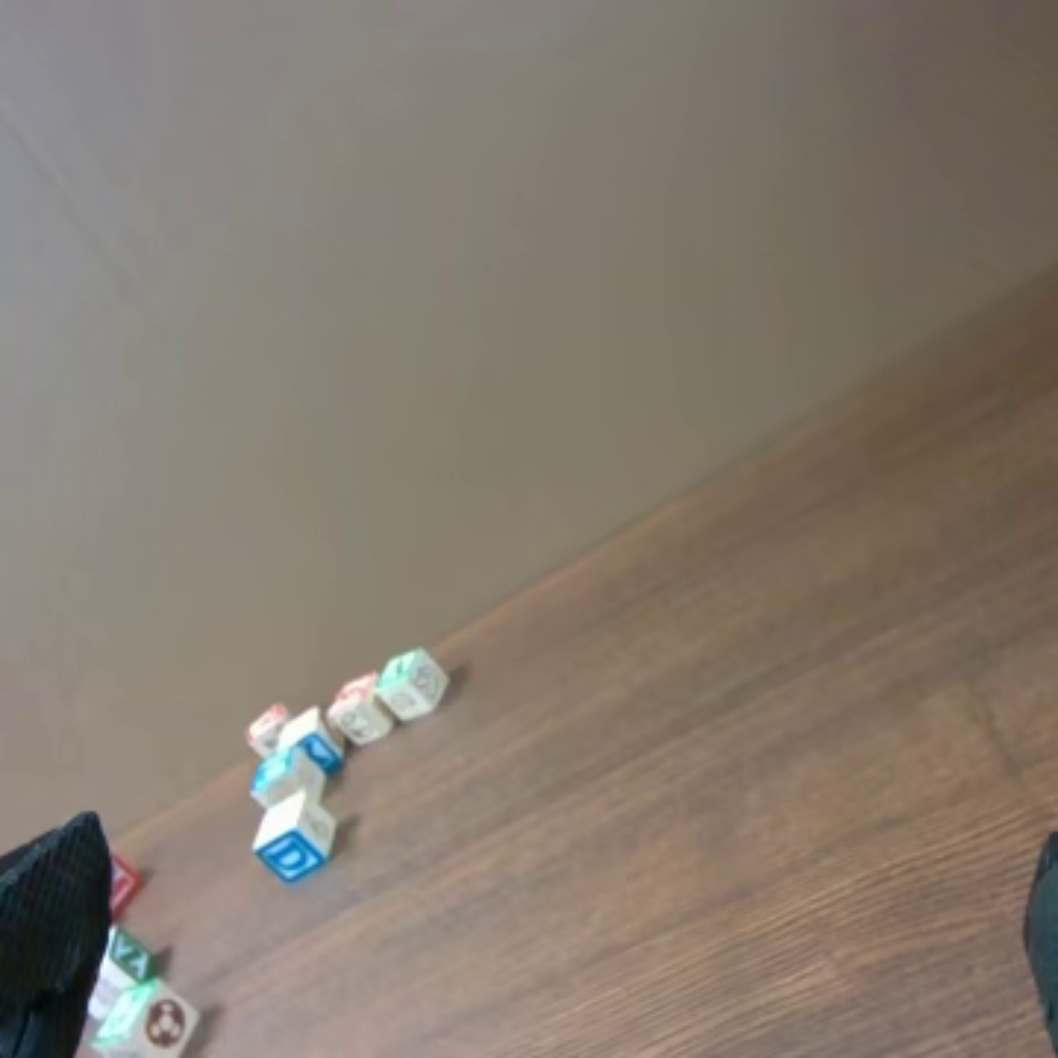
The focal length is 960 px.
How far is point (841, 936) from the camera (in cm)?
29.8
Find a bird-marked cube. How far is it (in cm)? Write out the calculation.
Location: (295, 827)
Endpoints: (268, 810), (322, 864)
Size in pixels = √((322 − 268)² + (864 − 810)²) = 76 px
Real size ≈ 4.3 cm
Distance = focal length × real size / size in pixels = 960 × 4.3 / 76 = 54.3 cm
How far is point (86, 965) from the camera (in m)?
0.092
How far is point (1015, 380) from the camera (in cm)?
50.7
